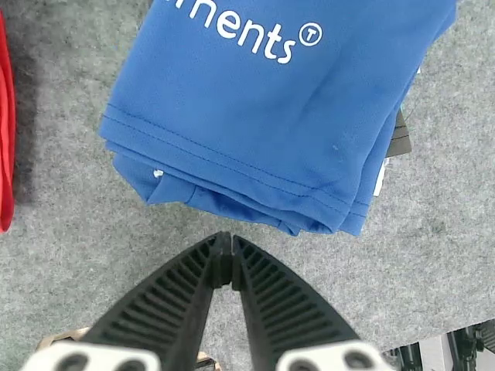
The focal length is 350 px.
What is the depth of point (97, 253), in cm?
25.8
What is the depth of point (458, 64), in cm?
29.0
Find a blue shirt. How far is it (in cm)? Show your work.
Location: (278, 117)
Endpoints: (103, 117), (395, 117)
Size in the image = 395 - 103 = 292 px
Actual size ≈ 16.0 cm
Distance from the camera = focal length * actual size / size in the image = 350 * 16.0 / 292 = 19.2 cm
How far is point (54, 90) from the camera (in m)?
0.240
